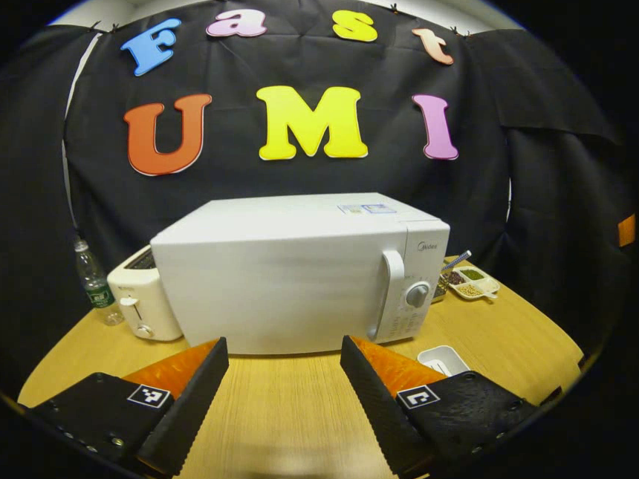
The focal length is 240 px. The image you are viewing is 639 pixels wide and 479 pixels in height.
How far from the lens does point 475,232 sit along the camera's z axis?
0.913 m

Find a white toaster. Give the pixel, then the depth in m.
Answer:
[142,302], 0.324 m

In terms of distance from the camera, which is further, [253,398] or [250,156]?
[250,156]

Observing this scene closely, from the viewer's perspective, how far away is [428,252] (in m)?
0.328

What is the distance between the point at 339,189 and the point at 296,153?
20.5 cm

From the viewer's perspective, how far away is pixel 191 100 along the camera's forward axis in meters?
0.585

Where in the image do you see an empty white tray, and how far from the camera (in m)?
(441, 359), 0.322 m

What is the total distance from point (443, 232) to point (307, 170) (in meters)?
0.559

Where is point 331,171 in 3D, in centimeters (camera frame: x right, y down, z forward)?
(4.6, -26.3, 78.8)

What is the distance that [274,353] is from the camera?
1.178 feet

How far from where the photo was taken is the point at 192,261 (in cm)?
27.3

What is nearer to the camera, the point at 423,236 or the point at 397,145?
the point at 423,236

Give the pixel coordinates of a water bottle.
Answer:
(95,283)

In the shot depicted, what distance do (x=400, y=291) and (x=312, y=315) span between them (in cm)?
13.3

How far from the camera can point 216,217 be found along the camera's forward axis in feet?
1.188

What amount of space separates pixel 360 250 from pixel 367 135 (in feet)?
2.113

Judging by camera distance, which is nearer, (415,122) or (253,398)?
(253,398)

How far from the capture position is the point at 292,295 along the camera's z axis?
314 mm

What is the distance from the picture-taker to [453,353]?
0.304 m

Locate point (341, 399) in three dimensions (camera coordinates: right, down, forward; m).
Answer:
(0.042, 0.270, 0.277)

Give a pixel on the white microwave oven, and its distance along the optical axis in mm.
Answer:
(294, 278), 305 mm
